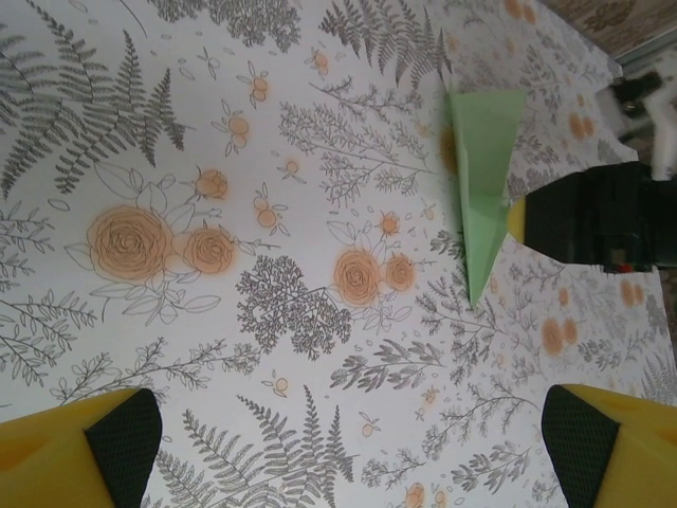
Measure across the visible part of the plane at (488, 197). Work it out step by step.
Physical span ≈ 16.3 cm
Edges: (486, 92), (490, 273)
Span in the image = √((490 - 486)² + (273 - 92)²) = 181 px
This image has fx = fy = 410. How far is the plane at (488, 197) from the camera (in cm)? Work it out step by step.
Distance = focal length × physical span / span in the image = 410 × 16.3 / 181 = 36.9 cm
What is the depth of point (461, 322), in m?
0.35
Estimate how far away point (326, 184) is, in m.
0.29
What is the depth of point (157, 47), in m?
0.24
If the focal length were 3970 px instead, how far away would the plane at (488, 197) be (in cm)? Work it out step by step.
Distance = focal length × physical span / span in the image = 3970 × 16.3 / 181 = 357.5 cm
